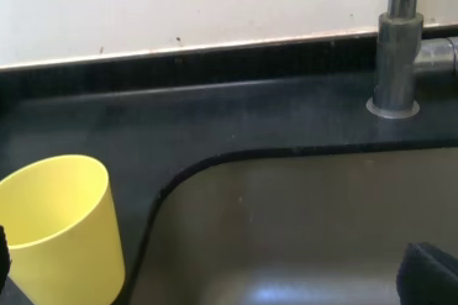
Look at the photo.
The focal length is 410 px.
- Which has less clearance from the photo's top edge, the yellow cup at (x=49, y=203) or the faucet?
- the faucet
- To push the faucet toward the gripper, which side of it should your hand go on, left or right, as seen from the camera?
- right
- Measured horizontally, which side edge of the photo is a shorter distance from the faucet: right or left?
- right
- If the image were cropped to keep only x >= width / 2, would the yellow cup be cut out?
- yes
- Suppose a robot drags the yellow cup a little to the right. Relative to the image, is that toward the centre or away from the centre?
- toward the centre
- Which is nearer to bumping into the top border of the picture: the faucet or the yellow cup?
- the faucet
